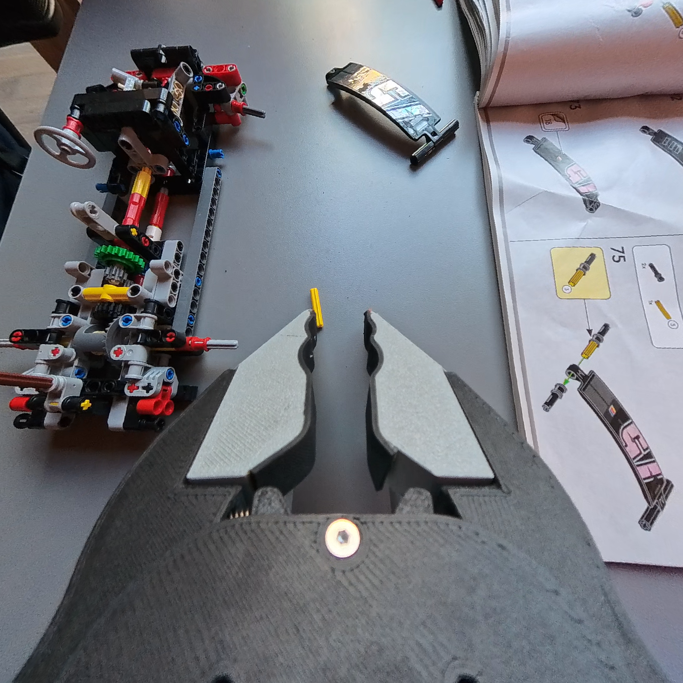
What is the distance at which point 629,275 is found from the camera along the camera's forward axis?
0.152 metres

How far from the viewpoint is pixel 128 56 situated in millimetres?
241

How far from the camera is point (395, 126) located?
0.198 m

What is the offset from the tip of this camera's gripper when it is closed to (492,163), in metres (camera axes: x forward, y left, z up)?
(0.023, -0.093, 0.095)

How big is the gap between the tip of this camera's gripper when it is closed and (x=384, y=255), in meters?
0.049

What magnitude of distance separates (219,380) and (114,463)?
0.365ft

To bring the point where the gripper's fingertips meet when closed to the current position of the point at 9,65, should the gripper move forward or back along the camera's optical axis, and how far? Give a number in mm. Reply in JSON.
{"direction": "forward", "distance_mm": 1309}

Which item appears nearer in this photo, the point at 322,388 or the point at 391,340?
the point at 391,340

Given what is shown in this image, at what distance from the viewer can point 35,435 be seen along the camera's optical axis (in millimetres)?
156

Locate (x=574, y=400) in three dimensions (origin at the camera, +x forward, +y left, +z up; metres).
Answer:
(0.138, -0.112, -0.028)

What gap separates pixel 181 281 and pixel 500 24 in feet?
0.773

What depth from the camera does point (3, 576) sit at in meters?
0.138

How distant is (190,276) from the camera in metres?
0.166

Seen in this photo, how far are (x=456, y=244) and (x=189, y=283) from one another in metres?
0.157

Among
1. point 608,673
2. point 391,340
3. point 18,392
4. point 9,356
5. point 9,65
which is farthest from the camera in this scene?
point 9,65

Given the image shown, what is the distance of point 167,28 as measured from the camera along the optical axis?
0.248m

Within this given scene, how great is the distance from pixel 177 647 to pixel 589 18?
0.294 metres

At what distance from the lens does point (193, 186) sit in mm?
188

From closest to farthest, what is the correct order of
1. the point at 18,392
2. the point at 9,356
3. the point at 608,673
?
1. the point at 608,673
2. the point at 18,392
3. the point at 9,356

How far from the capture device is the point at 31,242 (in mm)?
194

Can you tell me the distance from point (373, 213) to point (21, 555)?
25.9cm

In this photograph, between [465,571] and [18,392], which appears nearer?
[465,571]

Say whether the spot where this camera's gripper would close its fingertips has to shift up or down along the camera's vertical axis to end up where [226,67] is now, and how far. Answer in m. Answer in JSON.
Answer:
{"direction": "up", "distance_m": 0.167}

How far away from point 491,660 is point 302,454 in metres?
0.047

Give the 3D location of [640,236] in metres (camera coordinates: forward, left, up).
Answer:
(0.156, -0.163, 0.058)

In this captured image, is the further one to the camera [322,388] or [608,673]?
[322,388]

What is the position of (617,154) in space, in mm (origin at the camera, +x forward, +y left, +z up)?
(171, -165, 112)
